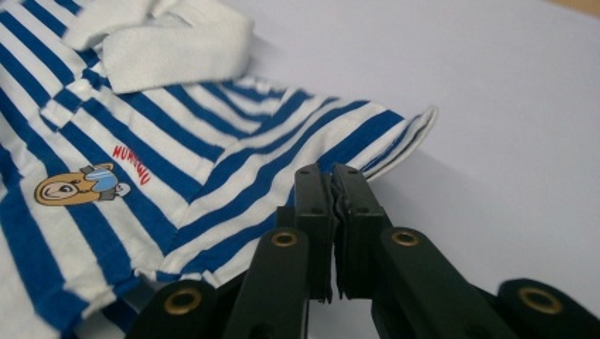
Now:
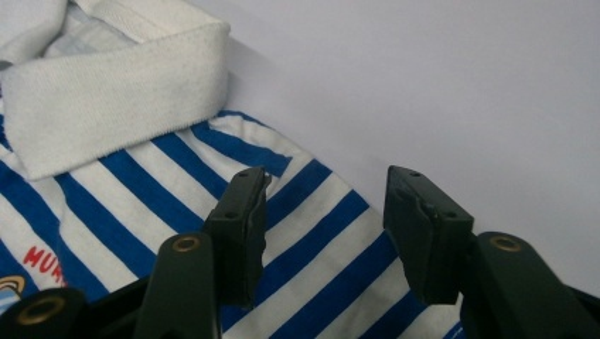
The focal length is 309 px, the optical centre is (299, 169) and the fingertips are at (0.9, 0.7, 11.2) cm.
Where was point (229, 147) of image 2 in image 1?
[246, 94]
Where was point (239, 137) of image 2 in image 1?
[253, 90]
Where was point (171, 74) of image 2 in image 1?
[214, 45]
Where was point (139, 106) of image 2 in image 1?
[192, 61]
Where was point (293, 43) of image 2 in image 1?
[295, 37]
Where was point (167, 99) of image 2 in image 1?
[210, 60]
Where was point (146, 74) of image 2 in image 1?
[198, 43]
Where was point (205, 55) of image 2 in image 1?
[237, 37]
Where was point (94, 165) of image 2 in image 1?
[159, 90]
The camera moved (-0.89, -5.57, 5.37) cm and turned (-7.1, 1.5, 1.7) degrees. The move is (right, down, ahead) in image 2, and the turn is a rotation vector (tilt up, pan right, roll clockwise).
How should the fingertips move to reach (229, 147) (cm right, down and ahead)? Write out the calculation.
Same point in image 1: (246, 94)
Lens distortion: small
Corrected for the turn = (246, 94) rotated by (7.1, -1.5, -1.7) degrees = (232, 53)
Disparity in y = 53 - 147 = -94 px
Pixels from centre = 53 - 169 = -116 px
Depth = (focal length * move down - pixels from centre * move ahead) / disparity = (309 * (-5.57) - (-116) * 5.37) / (-94) = (-1721.13 - (-622.92)) / (-94) = -1098.21 / (-94) = 11.7 cm
Right of the camera = (x - centre x) * depth / focal length = (229 - 299) * 11.7 / 309 = -2.7 cm
Down from the camera = (y - centre y) * depth / focal length = (147 - 169) * 11.7 / 309 = -0.8 cm
From the fingertips = (right, down, depth) - fingertips = (-2.7, -0.8, 11.7) - (0.9, 0.7, 11.2) = (-3.6, -1.5, 0.5) cm
If I closed now, would that point be between the fingertips? maybe
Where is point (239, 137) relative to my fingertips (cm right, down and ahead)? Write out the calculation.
Same point in image 1: (253, 90)
Lens distortion: small
Corrected for the turn = (253, 90) rotated by (7.1, -1.5, -1.7) degrees = (240, 49)
Disparity in y = 49 - 137 = -88 px
Pixels from centre = 49 - 169 = -120 px
Depth = (focal length * move down - pixels from centre * move ahead) / disparity = (309 * (-5.57) - (-120) * 5.37) / (-88) = (-1721.13 - (-644.4)) / (-88) = -1076.73 / (-88) = 12.2 cm
Right of the camera = (x - centre x) * depth / focal length = (239 - 299) * 12.2 / 309 = -2.4 cm
Down from the camera = (y - centre y) * depth / focal length = (137 - 169) * 12.2 / 309 = -1.3 cm
From the fingertips = (right, down, depth) - fingertips = (-2.4, -1.3, 12.2) - (0.9, 0.7, 11.2) = (-3.3, -2.0, 1.0) cm
If I closed now, would that point be between the fingertips? no
